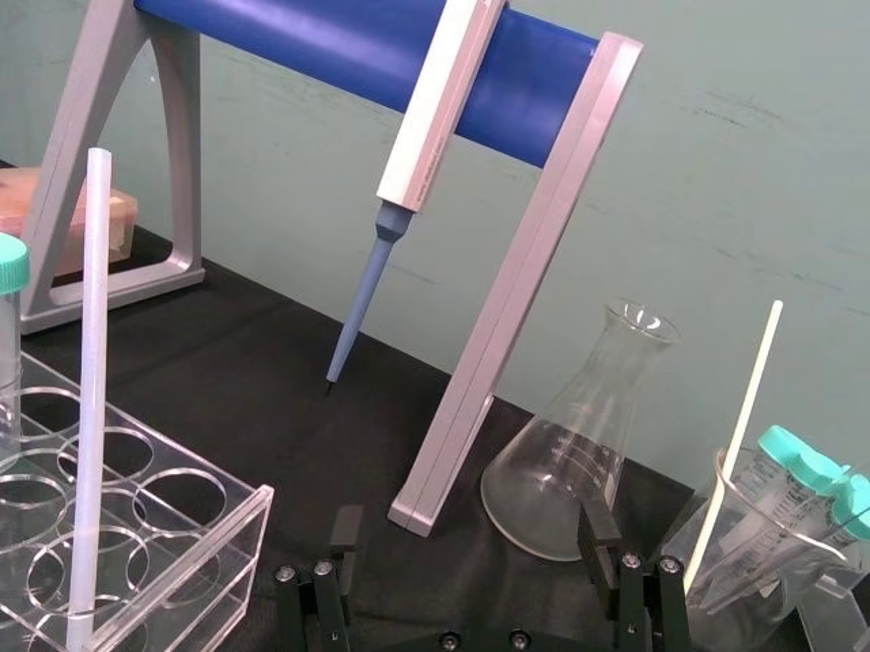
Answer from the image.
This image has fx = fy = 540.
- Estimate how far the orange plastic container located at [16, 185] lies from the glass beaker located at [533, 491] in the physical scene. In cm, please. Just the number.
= 43.5
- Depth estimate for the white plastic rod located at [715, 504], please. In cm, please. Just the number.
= 27.9
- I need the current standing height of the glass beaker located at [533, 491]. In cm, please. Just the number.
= 14.8
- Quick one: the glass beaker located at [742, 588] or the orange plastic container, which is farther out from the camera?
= orange plastic container
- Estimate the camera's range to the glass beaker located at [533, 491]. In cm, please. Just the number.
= 30.5
